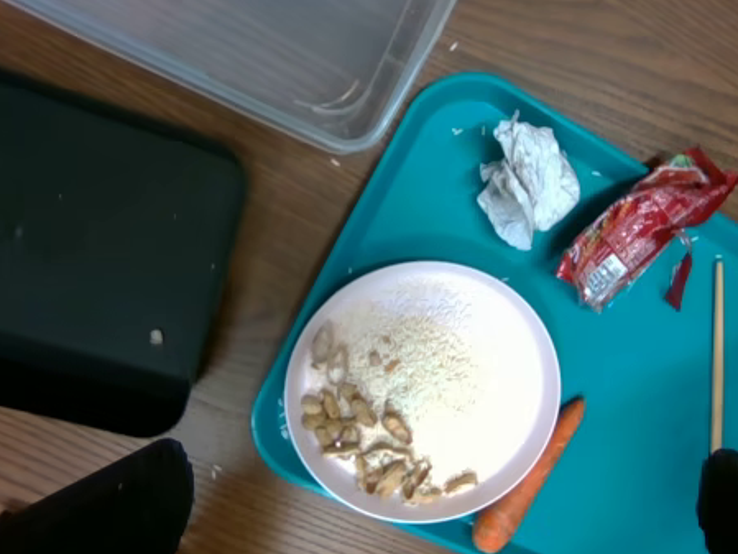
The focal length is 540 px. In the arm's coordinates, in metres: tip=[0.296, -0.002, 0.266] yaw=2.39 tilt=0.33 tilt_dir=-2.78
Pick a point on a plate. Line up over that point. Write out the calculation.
Plate: pixel (424, 288)
Where the gripper would land: (385, 271)
Gap right in the picture ≈ 0.026 m
Gap up in the picture ≈ -0.012 m
Picture right, in the arm's axes = (cos(yaw), sin(yaw)) = (cos(2.39), sin(2.39)) = (-0.731, 0.683)
Picture up, in the arm's axes = (-sin(yaw), cos(yaw)) = (-0.683, -0.731)
Move = gap right * picture right + gap up * picture up = 0.026 * (-0.731, 0.683) + (-0.012) * (-0.683, -0.731) = (-0.011, 0.027) m
Goal = tip + move = (0.296, -0.002) + (-0.011, 0.027) = (0.285, 0.025) m
Distance to move = sqrt((-0.011)^2 + 0.027^2) = 0.029 m
Lined up to begin with (within 0.02 m)? 0.029 >= 0.02, so no
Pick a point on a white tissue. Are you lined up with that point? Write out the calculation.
White tissue: pixel (531, 194)
Where the gripper would land: (385, 271)
Gap right in the picture ≈ 0.088 m
Gap up in the picture ≈ 0.051 m
Picture right, in the arm's axes = (cos(yaw), sin(yaw)) = (cos(2.39), sin(2.39)) = (-0.731, 0.683)
Picture up, in the arm's axes = (-sin(yaw), cos(yaw)) = (-0.683, -0.731)
Move = gap right * picture right + gap up * picture up = 0.088 * (-0.731, 0.683) + 0.051 * (-0.683, -0.731) = (-0.099, 0.023) m
Goal = tip + move = (0.296, -0.002) + (-0.099, 0.023) = (0.197, 0.021) m
Distance to move = sqrt((-0.099)^2 + 0.023^2) = 0.102 m
Lined up (within 0.02 m)? 0.102 >= 0.02, so no
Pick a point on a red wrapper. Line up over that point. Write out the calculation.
Red wrapper: pixel (673, 199)
Where the gripper would land: (385, 271)
Gap right in the picture ≈ 0.189 m
Gap up in the picture ≈ 0.048 m
Picture right, in the arm's axes = (cos(yaw), sin(yaw)) = (cos(2.39), sin(2.39)) = (-0.731, 0.683)
Picture up, in the arm's axes = (-sin(yaw), cos(yaw)) = (-0.683, -0.731)
Move = gap right * picture right + gap up * picture up = 0.189 * (-0.731, 0.683) + 0.048 * (-0.683, -0.731) = (-0.171, 0.094) m
Goal = tip + move = (0.296, -0.002) + (-0.171, 0.094) = (0.125, 0.092) m
Distance to move = sqrt((-0.171)^2 + 0.094^2) = 0.195 m
Lined up to begin with (within 0.02 m)? 0.195 >= 0.02, so no
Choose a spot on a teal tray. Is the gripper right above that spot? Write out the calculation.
Teal tray: pixel (612, 520)
Where the gripper would land: (385, 271)
Gap right in the picture ≈ 0.176 m
Gap up in the picture ≈ -0.201 m
Picture right, in the arm's axes = (cos(yaw), sin(yaw)) = (cos(2.39), sin(2.39)) = (-0.731, 0.683)
Picture up, in the arm's axes = (-sin(yaw), cos(yaw)) = (-0.683, -0.731)
Move = gap right * picture right + gap up * picture up = 0.176 * (-0.731, 0.683) + (-0.201) * (-0.683, -0.731) = (0.009, 0.267) m
Goal = tip + move = (0.296, -0.002) + (0.009, 0.267) = (0.305, 0.265) m
Distance to move = sqrt(0.009^2 + 0.267^2) = 0.267 m
Lined up (within 0.02 m)? 0.267 >= 0.02, so no
